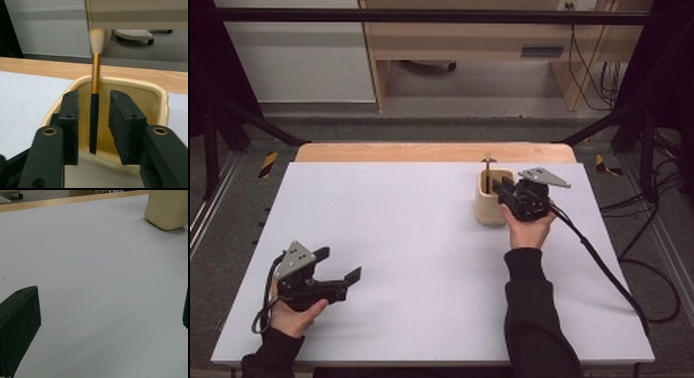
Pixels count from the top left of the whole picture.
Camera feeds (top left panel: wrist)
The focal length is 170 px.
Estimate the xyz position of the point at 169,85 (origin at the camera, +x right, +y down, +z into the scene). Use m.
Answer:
(0.141, -0.015, 0.331)

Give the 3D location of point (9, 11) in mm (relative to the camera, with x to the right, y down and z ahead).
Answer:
(-728, -715, 1405)

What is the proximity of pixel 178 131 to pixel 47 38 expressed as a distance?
1.47m

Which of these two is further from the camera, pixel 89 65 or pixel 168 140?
pixel 89 65

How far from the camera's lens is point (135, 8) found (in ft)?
3.85

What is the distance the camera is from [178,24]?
1.16m

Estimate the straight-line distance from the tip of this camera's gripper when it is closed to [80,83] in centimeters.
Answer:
4.5

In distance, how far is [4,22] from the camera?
1.29m

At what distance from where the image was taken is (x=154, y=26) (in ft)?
4.00

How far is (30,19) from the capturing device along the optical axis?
1.41 m

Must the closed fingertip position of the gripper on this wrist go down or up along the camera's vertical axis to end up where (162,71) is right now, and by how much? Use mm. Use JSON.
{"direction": "up", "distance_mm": 53}

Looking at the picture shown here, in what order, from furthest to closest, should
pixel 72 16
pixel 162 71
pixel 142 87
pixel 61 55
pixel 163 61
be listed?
pixel 61 55, pixel 163 61, pixel 72 16, pixel 162 71, pixel 142 87

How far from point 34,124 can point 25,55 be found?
1.56 m

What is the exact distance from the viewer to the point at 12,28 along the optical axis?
1.36 meters

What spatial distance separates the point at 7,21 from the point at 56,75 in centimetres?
121.8

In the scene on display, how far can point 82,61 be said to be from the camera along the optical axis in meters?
1.48

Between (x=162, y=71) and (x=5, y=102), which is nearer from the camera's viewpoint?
(x=5, y=102)

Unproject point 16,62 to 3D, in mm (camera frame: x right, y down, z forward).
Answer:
(-225, -92, 478)

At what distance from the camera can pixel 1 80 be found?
1.225 ft

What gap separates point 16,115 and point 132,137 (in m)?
0.25

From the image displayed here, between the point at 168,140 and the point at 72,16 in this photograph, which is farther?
the point at 72,16

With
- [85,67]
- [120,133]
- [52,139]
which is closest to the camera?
[52,139]

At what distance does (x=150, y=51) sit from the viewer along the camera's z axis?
5.311 feet

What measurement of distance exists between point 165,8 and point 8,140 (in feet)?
3.99

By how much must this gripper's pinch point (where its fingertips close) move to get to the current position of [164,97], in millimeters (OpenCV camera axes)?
(51, -4, 15)

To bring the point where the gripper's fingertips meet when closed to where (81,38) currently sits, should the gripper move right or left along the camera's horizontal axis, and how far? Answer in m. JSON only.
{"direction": "left", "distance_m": 0.103}

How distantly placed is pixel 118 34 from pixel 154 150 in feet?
6.13
